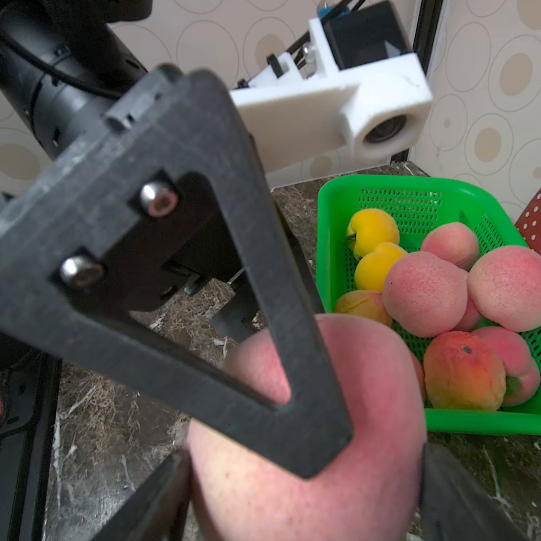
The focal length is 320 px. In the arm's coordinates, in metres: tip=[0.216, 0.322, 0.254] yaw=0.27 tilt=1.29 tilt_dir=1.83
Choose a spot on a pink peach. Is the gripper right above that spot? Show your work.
Pink peach: at (515, 285)
Going straight down, the gripper lands at: (309, 463)
Gap right in the image ≈ 0.201 m
Gap up in the image ≈ 0.188 m
Image right, in the arm's axes = (cos(yaw), sin(yaw)) = (cos(0.27), sin(0.27)) = (0.964, 0.267)
Image up, in the arm's axes = (-sin(yaw), cos(yaw)) = (-0.267, 0.964)
Move = gap right × image right + gap up × image up = 0.201 × (0.964, 0.267) + 0.188 × (-0.267, 0.964) = (0.144, 0.235) m
Goal = tip + move = (0.216, 0.322) + (0.144, 0.235) = (0.360, 0.557) m
Distance to move = √(0.144² + 0.235²) = 0.276 m
Lined up (within 0.02 m)? 0.276 ≥ 0.02, so no
